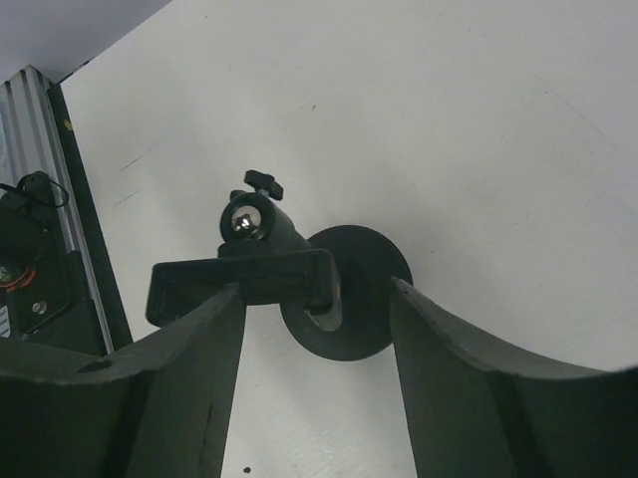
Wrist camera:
Input: closer one? the spot at (168, 45) / the spot at (74, 284)
(1) the spot at (74, 284)
(2) the spot at (168, 45)
Output: 1
Input: Give me the depth of the spot at (338, 204).
(1) 35 cm
(2) 23 cm
(3) 54 cm
(4) 15 cm
Output: 1
Input: Camera-to-spot at (134, 404) range?
(1) 3 cm
(2) 6 cm
Output: 2
Input: How far would I have to move to get from the spot at (134, 404) to the spot at (168, 45) in a straight line?
(1) 54 cm
(2) 93 cm
Output: 1
Input: i need the depth for the spot at (617, 96)
(1) 8 cm
(2) 20 cm
(3) 31 cm
(4) 12 cm
Output: 3
Input: Tell me whether the spot at (212, 347) is closer to the camera than the spot at (407, 175).
(1) No
(2) Yes
Output: 2
Input: Straight-line distance, the spot at (617, 96) to the spot at (407, 175)?
(1) 17 cm
(2) 8 cm
Output: 1
